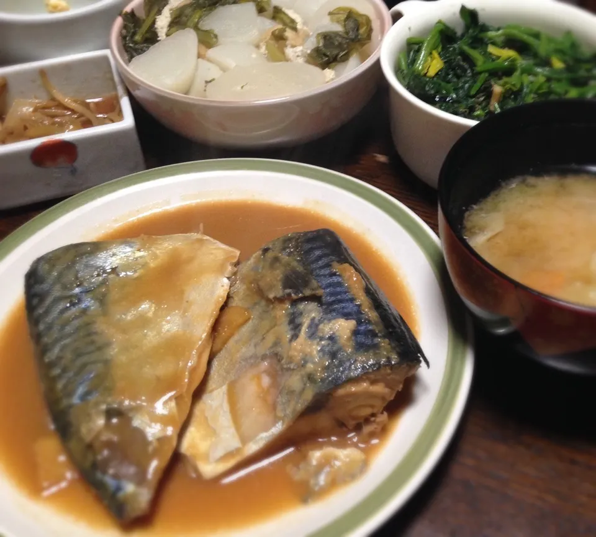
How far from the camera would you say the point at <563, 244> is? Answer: 33.2 cm.
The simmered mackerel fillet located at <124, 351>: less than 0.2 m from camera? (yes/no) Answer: No.
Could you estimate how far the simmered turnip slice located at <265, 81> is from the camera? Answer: 40.1 cm.
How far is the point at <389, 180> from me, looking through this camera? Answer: 41.5 cm.
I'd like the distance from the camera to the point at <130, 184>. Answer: 39.8 cm.
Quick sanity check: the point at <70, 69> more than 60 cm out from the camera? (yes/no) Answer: No.
